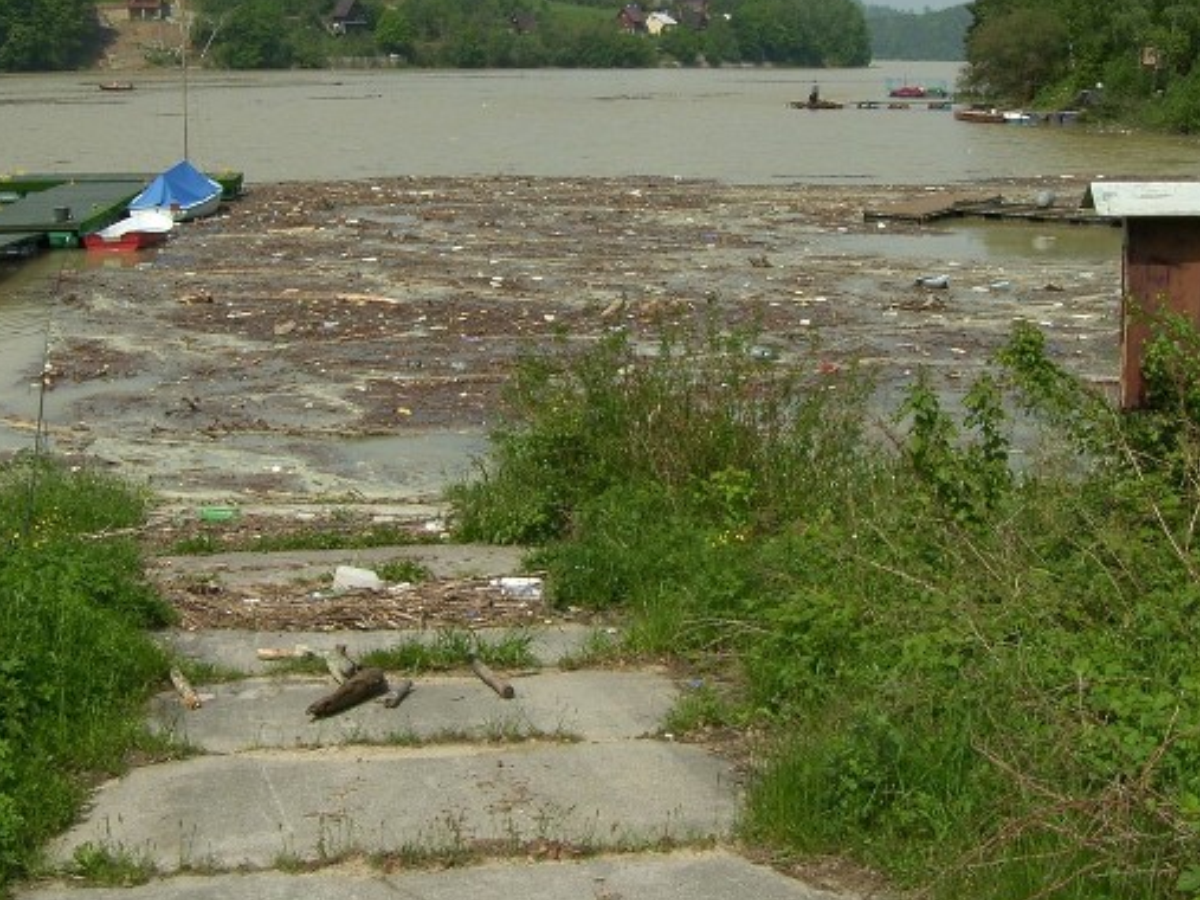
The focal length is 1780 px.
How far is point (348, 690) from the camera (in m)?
5.604
